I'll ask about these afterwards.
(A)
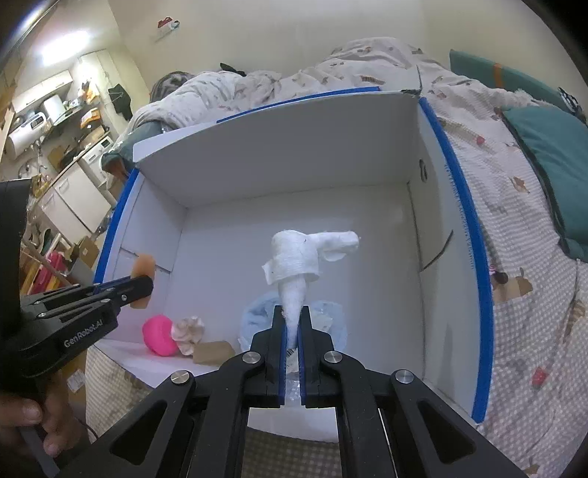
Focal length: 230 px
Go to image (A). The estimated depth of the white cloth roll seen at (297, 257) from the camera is twelve centimetres.
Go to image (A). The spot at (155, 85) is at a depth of seventy-six centimetres.
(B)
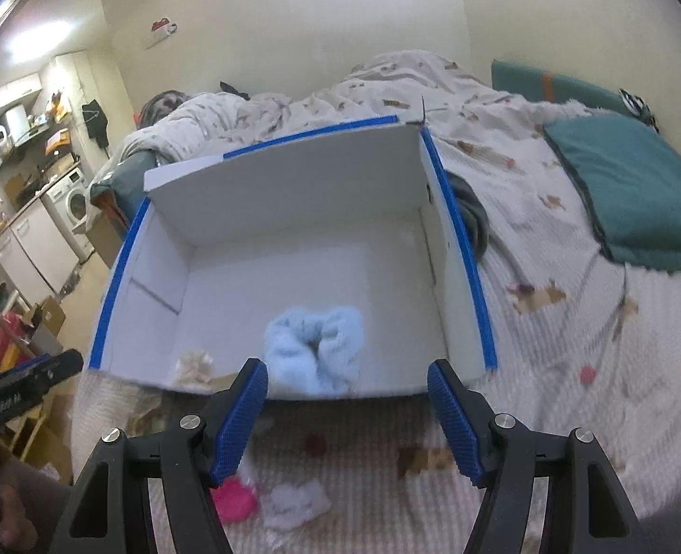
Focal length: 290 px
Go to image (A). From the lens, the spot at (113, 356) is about thirteen centimetres away.
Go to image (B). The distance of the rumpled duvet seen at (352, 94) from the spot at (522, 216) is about ninety-four centimetres.
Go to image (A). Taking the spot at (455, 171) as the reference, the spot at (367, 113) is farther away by six centimetres.
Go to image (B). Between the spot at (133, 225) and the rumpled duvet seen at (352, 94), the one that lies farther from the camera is the rumpled duvet seen at (352, 94).
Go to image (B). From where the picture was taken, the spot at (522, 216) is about thirty-five centimetres away.
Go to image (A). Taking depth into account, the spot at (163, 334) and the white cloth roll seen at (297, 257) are eighteen centimetres apart.
